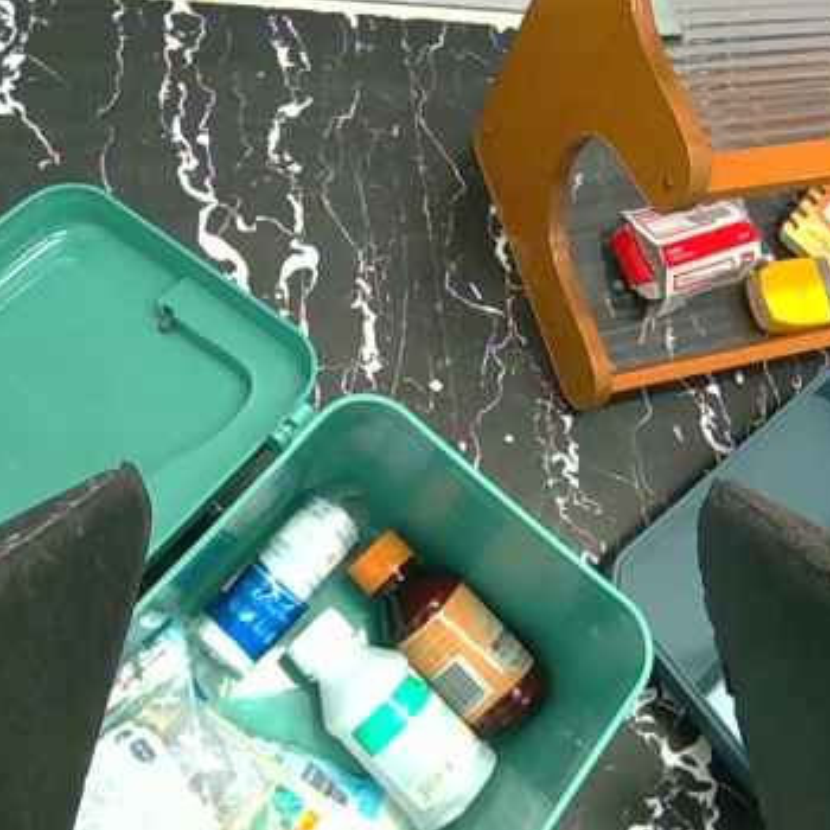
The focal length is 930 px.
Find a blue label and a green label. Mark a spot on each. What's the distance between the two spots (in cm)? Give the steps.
Blue label: at (252, 610), depth ≈ 40.5 cm
Green label: at (385, 724), depth ≈ 38.6 cm
Offset across the image ≈ 7.3 cm
Depth offset = 40.5 - 38.6 = 1.9 cm
Straight-line distance = √(offset across the image² + depth offset²) = √(7.3² + 1.9²) = 7.5 cm
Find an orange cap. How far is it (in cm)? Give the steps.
Position in the image: (385, 553)
Opposite edges: (359, 584), (402, 540)
Span in the image = √((402 - 359)² + (584 - 540)²) = 62 px
Actual span ≈ 2.8 cm
Distance = focal length · actual span / span in the image = 930 · 2.8 / 62 = 42.0 cm
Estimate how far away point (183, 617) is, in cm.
40.0
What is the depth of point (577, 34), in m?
0.435
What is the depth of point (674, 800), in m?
0.449
